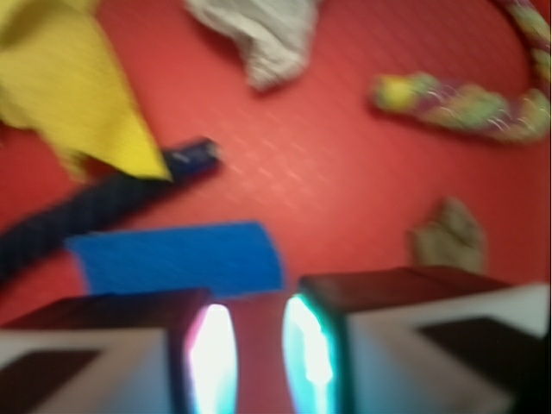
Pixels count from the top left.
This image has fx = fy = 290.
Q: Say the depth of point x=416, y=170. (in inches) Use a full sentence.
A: Point x=416, y=170 lies at roughly 5 in from the camera.
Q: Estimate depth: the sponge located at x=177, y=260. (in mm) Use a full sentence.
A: Looking through the camera, the sponge located at x=177, y=260 is about 100 mm away.
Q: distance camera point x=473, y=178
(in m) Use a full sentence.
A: The z-distance from the camera to point x=473, y=178 is 0.12 m.
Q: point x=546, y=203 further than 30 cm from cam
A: No
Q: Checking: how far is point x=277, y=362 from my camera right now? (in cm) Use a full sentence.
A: The camera is separated from point x=277, y=362 by 11 cm.
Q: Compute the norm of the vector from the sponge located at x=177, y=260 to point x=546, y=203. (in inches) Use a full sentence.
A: A straight line from the sponge located at x=177, y=260 to point x=546, y=203 would be 7 in long.
